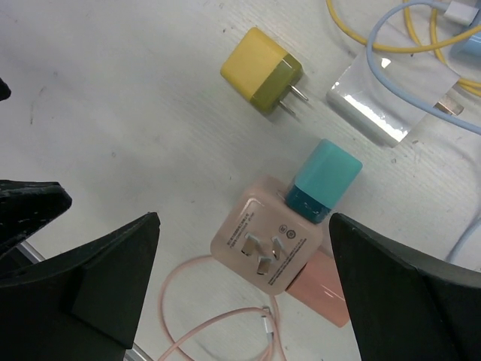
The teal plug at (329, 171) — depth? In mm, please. 168
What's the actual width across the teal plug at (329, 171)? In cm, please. 2.8
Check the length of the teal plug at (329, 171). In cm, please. 4.5
